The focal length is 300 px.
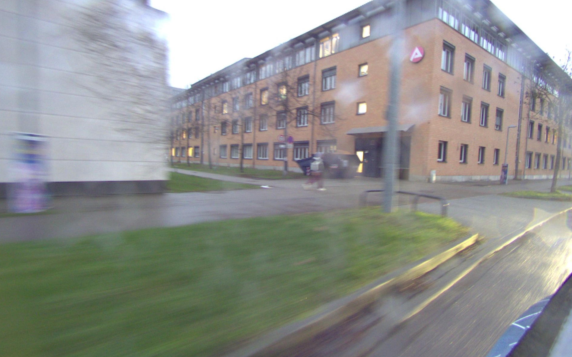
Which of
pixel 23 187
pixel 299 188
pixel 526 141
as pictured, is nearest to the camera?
pixel 23 187

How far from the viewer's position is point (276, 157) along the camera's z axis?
36108 millimetres

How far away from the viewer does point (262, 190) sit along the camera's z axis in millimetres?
11371

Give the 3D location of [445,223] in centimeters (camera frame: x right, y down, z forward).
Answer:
(329, 90, 623)

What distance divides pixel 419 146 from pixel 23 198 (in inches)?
858

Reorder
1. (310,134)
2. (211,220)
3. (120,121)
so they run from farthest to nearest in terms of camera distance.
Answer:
(310,134) → (120,121) → (211,220)

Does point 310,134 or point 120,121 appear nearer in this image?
point 120,121

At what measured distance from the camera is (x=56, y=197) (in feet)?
26.3

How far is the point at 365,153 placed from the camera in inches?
1002

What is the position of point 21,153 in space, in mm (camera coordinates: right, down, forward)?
(-5345, -484, 5952)

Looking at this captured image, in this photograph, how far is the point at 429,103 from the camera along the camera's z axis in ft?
68.9

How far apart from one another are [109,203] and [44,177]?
4.67ft

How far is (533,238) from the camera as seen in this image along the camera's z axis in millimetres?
6488

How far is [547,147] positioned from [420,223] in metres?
46.1

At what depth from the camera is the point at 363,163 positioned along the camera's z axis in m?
25.7

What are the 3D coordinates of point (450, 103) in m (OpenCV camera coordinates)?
(12.63, -5.54, 23.06)

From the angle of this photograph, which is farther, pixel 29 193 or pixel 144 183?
pixel 144 183

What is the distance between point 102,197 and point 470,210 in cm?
1133

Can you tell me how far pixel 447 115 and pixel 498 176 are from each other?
1218 cm

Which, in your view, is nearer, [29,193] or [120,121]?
[29,193]

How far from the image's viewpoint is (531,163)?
36702 millimetres

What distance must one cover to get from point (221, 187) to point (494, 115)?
27678mm

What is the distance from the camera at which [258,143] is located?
39.0 metres
